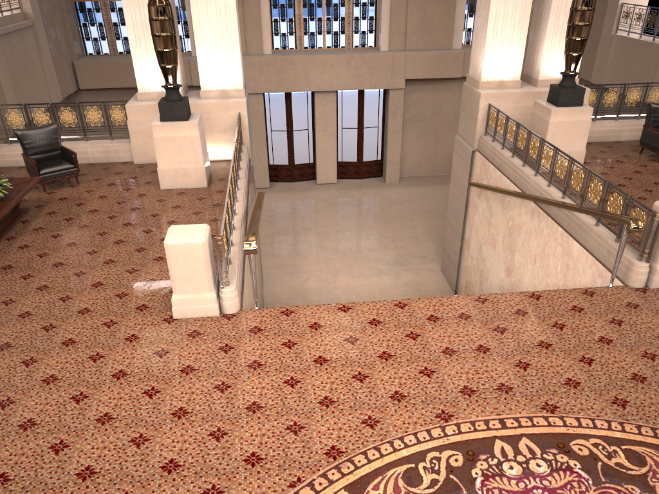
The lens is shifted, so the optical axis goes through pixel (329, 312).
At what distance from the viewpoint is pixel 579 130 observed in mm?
8748

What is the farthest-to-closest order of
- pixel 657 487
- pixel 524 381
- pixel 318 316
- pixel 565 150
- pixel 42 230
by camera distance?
pixel 565 150, pixel 42 230, pixel 318 316, pixel 524 381, pixel 657 487

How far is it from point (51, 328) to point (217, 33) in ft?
19.2

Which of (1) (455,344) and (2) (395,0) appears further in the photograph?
(2) (395,0)

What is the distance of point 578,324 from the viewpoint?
5.34 m

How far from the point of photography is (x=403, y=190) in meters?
16.8

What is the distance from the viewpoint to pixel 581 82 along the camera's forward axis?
639 inches

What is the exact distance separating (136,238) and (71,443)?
3.54 meters

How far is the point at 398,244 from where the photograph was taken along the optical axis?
1372cm

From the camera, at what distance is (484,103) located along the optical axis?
9.70 metres

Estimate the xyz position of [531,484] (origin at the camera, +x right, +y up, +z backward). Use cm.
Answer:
(134, -114, -376)

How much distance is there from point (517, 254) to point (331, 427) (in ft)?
18.0

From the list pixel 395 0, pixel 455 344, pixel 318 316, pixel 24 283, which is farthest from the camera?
pixel 395 0

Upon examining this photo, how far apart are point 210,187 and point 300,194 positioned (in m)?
8.22

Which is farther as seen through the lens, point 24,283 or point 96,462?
point 24,283

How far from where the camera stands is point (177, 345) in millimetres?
5130

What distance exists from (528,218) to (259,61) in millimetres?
9980

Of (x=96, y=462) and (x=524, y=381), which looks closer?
(x=96, y=462)

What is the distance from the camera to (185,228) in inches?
211

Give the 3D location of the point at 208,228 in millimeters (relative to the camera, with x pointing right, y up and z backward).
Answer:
(-1152, 799, -5386)

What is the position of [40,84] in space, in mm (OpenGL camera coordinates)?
(-6651, 5244, -13065)

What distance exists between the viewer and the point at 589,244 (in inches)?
261

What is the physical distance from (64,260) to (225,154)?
397 cm
